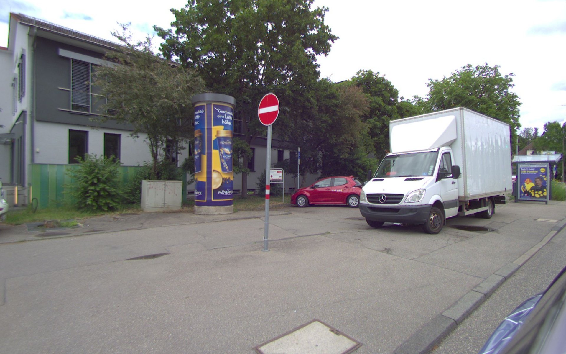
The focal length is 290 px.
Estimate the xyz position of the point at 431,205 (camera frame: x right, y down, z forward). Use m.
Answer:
(3.72, 0.74, 7.18)

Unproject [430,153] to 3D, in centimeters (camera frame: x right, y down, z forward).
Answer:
(468, -59, 904)

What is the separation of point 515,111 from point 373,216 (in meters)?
44.1

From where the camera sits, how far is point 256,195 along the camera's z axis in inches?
756

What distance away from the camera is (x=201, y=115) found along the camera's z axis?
10407 mm

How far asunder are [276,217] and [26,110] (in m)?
12.2

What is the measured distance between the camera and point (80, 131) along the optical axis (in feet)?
47.5

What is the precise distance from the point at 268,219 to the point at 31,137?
11494mm

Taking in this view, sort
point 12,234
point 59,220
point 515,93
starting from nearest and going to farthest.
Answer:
point 12,234 → point 59,220 → point 515,93

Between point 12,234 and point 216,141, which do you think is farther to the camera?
point 216,141

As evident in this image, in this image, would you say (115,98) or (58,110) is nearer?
(115,98)

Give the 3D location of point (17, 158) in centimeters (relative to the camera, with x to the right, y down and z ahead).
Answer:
(-1358, -76, 1520)

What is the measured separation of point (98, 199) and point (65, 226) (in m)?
2.65

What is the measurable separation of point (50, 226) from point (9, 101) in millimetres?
16929

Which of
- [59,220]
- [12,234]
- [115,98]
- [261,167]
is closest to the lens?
[12,234]

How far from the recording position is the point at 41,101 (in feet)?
43.3

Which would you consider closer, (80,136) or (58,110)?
(58,110)

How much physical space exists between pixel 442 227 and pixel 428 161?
2.34 metres

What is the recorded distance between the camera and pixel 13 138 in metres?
16.3

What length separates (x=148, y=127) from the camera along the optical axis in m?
12.0

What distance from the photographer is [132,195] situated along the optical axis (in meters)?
12.8

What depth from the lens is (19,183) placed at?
14.1 metres

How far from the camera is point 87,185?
10490 mm
